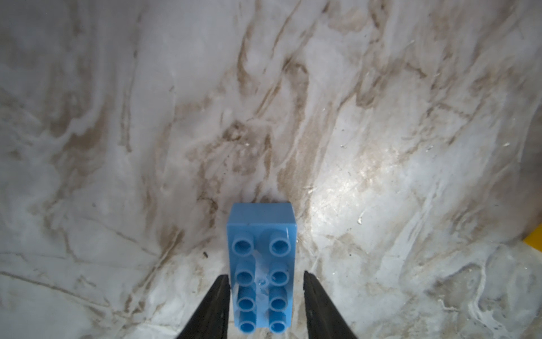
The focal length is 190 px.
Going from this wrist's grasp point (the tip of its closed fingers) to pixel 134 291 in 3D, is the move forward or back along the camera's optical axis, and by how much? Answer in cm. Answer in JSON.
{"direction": "forward", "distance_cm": 2.7}

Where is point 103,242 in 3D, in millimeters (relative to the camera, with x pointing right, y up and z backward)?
(-94, -36, -109)

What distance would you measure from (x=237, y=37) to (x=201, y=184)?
64mm

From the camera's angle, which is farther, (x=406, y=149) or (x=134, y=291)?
(x=134, y=291)

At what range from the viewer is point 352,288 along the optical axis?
0.122m

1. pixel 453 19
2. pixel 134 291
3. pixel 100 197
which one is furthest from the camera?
pixel 134 291

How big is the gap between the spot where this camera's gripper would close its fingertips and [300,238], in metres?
0.029

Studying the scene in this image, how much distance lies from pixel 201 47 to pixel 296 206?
0.081 m

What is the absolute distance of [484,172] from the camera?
9.7 cm

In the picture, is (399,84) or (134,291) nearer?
(399,84)

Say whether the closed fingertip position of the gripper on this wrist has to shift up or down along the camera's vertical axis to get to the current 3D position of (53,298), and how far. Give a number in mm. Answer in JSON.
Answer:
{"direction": "down", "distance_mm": 24}

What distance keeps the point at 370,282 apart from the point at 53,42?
195mm

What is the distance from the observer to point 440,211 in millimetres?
104

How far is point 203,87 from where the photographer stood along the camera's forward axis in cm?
8.3

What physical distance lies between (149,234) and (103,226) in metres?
0.025

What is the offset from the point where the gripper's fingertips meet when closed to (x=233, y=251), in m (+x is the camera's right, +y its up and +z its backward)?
(-0.015, 0.020, 0.013)

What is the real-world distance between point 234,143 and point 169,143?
1.22 inches

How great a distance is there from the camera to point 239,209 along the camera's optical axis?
9.3 centimetres

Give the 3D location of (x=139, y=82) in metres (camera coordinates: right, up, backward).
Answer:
(-0.055, 0.038, -0.082)

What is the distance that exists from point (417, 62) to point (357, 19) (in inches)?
1.22

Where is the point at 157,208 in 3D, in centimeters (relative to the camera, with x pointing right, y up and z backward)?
(-5.9, -1.7, -10.2)

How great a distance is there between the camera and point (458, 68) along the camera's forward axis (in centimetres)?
8.1

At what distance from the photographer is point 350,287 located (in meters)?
0.122

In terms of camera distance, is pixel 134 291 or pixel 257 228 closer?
pixel 257 228

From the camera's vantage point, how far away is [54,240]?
0.108 m

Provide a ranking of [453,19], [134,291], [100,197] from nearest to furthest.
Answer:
[453,19], [100,197], [134,291]

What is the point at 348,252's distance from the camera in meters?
0.113
